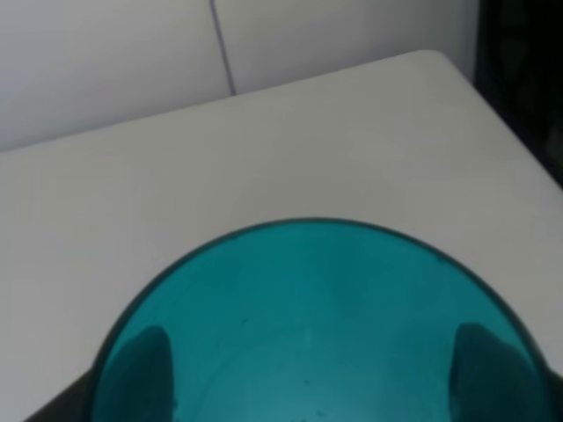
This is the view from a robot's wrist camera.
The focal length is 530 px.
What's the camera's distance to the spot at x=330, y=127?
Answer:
The camera is 56.6 centimetres from the spot at x=330, y=127.
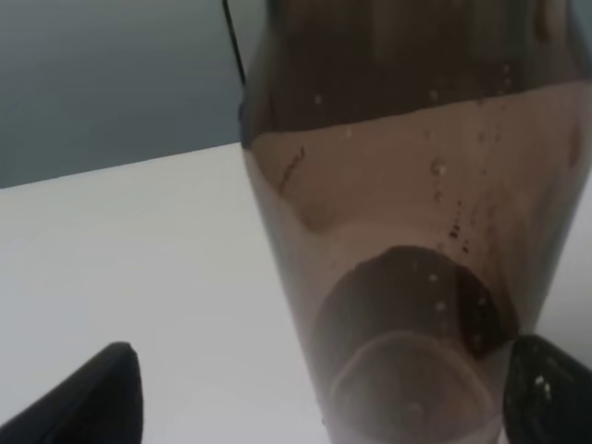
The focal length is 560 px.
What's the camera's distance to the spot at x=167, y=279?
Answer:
The camera is 29.3 centimetres from the spot at x=167, y=279.
